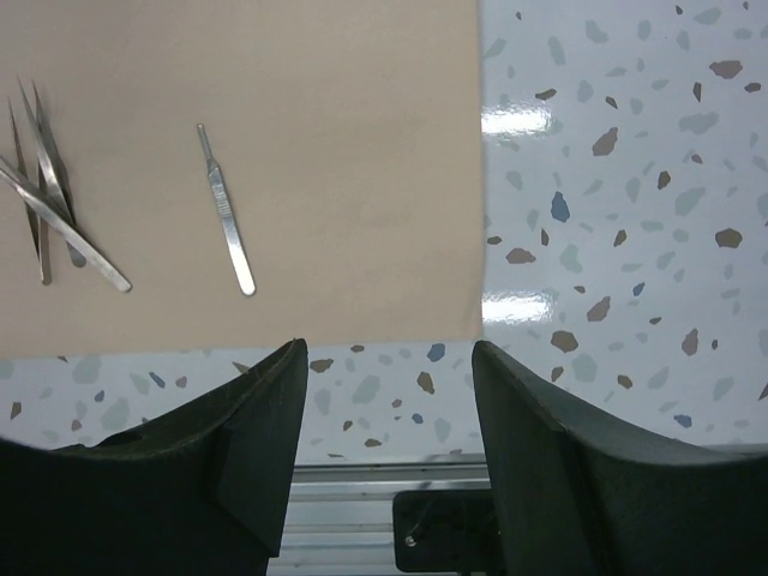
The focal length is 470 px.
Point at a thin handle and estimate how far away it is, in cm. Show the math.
Pixel: (226, 210)
Edges: (199, 124), (250, 295)
Size in pixels = √((250 - 199)² + (295 - 124)²) = 178 px
Actual size ≈ 12.6 cm
Depth = focal length · actual size / size in pixels = 470 · 12.6 / 178 = 33.3 cm
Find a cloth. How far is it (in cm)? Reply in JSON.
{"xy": [348, 144], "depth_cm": 33.0}
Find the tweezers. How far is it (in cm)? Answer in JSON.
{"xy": [48, 204], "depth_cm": 33.4}
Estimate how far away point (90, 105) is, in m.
0.329
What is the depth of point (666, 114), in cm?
32.0
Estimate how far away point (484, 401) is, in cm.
13.2
